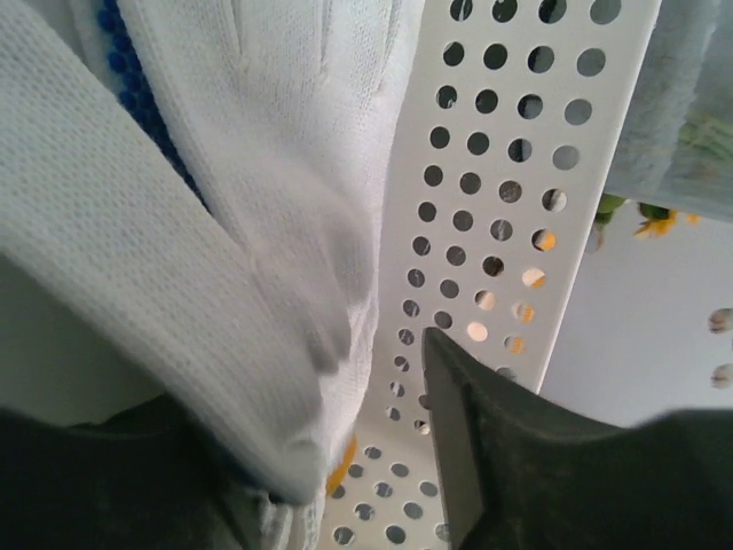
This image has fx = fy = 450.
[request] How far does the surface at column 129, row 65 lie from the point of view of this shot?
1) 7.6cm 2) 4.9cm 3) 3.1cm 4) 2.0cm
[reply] 1
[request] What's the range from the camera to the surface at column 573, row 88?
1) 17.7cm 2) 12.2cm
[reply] 2
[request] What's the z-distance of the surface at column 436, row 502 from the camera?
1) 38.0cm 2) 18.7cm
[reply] 2
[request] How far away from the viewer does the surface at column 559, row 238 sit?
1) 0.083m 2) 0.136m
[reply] 2
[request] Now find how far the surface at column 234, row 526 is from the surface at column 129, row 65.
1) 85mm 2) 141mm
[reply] 1
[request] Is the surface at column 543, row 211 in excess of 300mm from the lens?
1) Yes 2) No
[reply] 2
